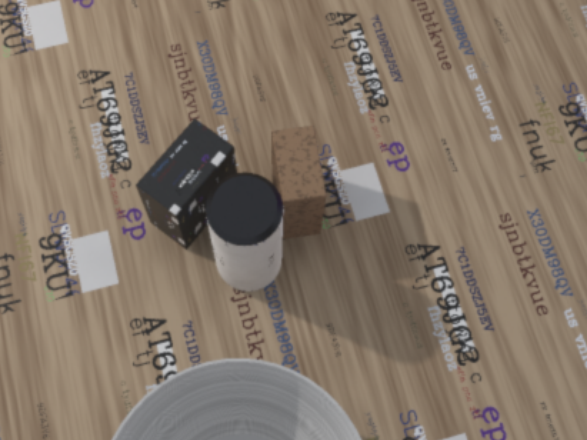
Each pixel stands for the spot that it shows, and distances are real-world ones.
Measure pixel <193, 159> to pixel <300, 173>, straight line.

about 81 millimetres

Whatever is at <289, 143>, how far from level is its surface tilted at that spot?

about 0°

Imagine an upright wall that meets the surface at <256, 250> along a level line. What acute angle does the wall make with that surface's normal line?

about 90°

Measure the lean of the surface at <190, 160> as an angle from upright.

about 90°

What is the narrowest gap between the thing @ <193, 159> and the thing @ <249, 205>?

about 20 millimetres

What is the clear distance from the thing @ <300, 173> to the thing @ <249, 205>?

about 6 millimetres

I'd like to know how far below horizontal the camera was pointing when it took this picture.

about 71°

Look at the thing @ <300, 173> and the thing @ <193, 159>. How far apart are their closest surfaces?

about 29 millimetres

